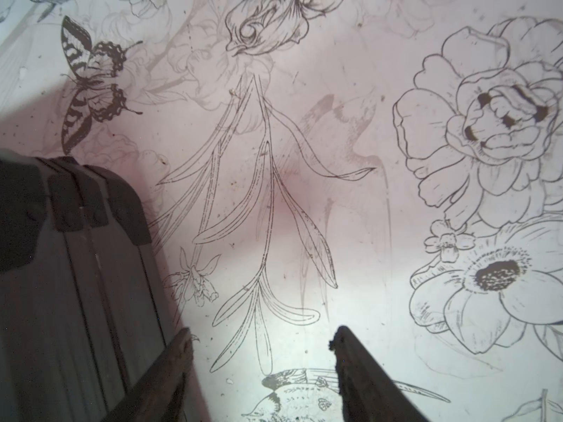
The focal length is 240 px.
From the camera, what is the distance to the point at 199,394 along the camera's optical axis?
0.159 meters

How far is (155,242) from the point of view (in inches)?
6.20

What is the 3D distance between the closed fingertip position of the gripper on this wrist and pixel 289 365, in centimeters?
7.4

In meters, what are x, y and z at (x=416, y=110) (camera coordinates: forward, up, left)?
(0.144, 0.055, -0.078)

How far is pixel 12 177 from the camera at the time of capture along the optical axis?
76mm

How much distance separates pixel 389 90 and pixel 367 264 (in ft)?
0.319

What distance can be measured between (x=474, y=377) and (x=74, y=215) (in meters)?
0.227

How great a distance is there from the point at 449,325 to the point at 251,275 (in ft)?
0.393

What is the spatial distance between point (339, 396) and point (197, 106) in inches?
7.69

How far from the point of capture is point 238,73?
0.150 m

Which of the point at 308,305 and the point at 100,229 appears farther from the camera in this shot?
the point at 308,305

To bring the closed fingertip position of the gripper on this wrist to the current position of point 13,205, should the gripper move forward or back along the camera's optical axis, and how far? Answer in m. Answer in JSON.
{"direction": "back", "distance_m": 0.021}

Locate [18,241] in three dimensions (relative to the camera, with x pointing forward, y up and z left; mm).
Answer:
(74, -10, 90)

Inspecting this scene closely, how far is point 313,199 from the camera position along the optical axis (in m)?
0.150

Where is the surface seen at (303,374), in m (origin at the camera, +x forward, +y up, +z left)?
(0.154, -0.097, -0.013)

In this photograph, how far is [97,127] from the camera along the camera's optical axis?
0.157m

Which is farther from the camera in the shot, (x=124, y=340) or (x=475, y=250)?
(x=475, y=250)

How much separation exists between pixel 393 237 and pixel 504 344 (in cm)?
8.1

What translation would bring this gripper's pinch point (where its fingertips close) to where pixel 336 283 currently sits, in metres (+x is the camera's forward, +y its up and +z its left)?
(0.055, 0.007, -0.040)

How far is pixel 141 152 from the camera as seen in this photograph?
0.156 meters

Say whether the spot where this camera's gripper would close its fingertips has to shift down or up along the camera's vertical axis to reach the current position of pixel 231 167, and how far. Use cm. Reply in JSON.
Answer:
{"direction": "up", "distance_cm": 7.6}

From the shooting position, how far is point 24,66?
160 millimetres

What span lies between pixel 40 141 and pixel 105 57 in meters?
0.076

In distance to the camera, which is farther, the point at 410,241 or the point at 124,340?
the point at 410,241

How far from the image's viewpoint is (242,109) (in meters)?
0.151
